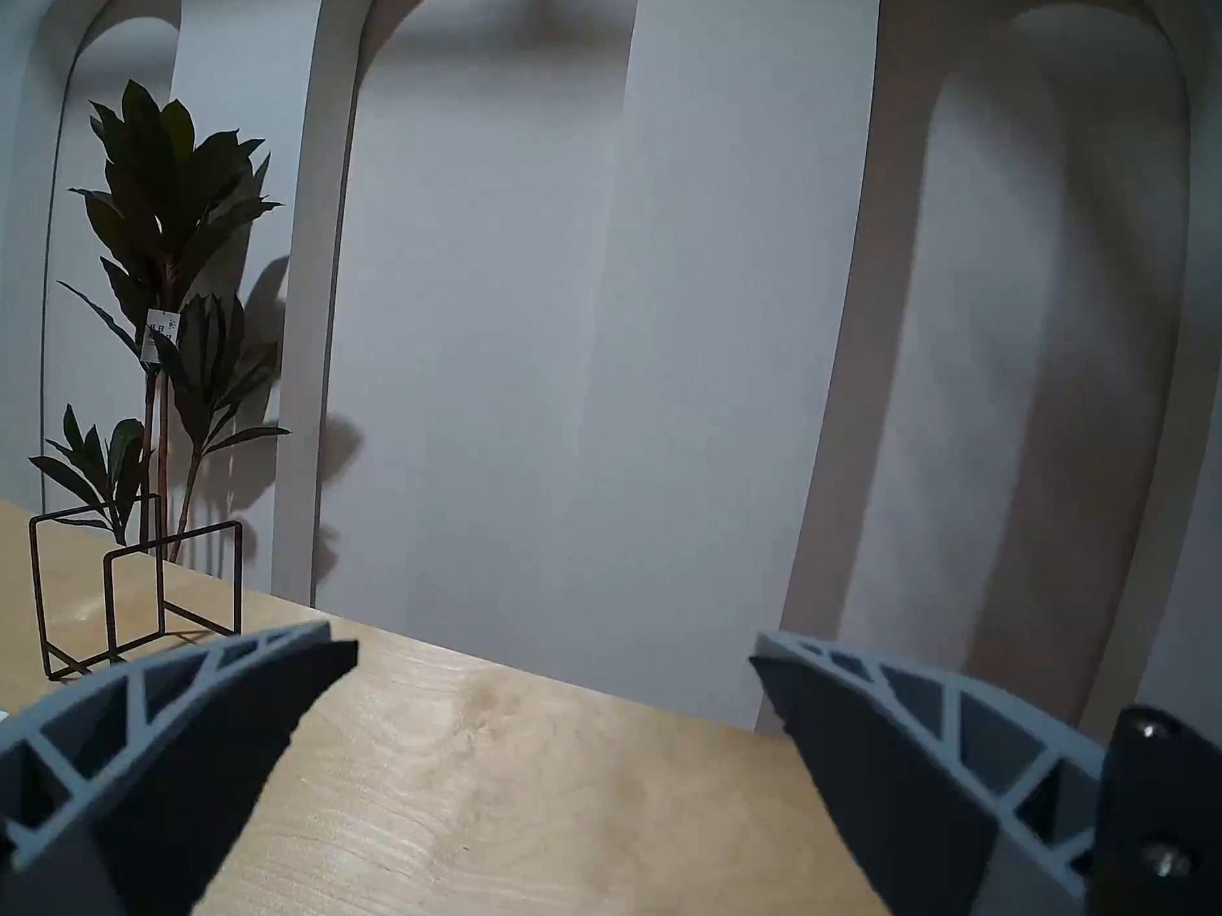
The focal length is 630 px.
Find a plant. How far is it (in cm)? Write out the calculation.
Position in the image: (102, 477)
Edges: (37, 456), (142, 485)
Size in pixels = √((142 - 37)² + (485 - 456)²) = 109 px
True size ≈ 26.2 cm
Distance from the camera = focal length · true size / size in pixels = 630 · 26.2 / 109 = 151.4 cm
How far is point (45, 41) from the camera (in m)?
1.789
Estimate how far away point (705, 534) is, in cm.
134.8
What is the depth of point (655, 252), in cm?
129.9
